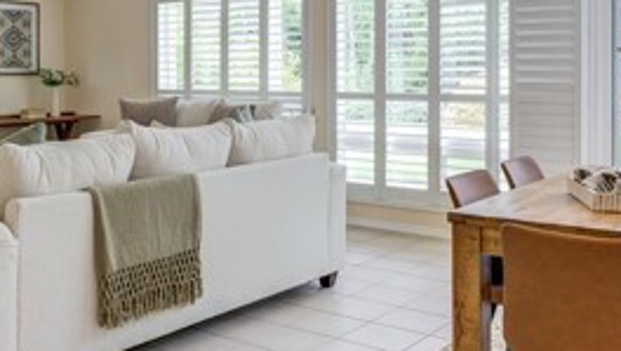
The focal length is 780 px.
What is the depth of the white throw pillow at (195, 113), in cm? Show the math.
Edge pixels: (177, 104), (219, 104)
Physical span ≈ 31.9 cm
Span in the image = 219 - 177 = 42 px
Distance = focal length · physical span / span in the image = 780 · 31.9 / 42 = 592.4 cm
